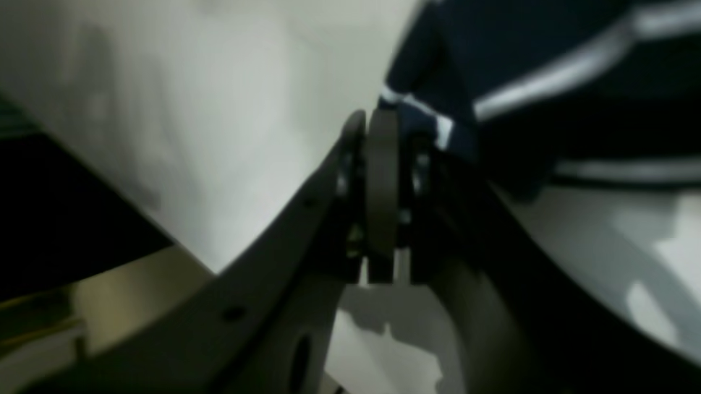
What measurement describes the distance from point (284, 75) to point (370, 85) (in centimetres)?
4.4

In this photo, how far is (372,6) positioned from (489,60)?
0.04 metres

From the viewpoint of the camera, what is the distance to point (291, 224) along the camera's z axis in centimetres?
7.8

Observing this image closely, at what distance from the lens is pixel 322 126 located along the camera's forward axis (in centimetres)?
15.6

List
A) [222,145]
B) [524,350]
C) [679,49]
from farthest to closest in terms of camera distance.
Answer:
[222,145] > [679,49] > [524,350]

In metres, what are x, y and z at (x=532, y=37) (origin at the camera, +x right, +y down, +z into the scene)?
(0.049, -0.043, 0.100)

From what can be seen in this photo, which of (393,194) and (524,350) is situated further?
(393,194)

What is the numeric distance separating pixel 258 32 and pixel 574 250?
143 millimetres

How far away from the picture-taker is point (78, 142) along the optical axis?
1.068 ft

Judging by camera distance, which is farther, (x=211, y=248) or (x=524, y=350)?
(x=211, y=248)

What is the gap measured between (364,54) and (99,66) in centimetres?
21.8

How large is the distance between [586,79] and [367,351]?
0.440 feet

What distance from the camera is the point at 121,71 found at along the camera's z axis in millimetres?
253

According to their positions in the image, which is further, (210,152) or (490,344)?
(210,152)

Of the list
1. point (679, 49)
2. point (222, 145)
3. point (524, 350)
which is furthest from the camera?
point (222, 145)

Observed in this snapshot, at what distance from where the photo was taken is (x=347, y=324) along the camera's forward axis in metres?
0.18

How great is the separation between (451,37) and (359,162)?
0.167 feet

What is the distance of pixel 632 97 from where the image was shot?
89mm

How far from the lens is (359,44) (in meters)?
0.14

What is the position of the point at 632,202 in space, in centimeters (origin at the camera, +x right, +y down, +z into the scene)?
(7.2, 0.2, 9.4)

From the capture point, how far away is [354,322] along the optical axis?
173 millimetres

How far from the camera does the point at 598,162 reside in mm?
97

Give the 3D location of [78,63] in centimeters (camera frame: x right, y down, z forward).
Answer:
(-18.8, -9.3, 29.1)
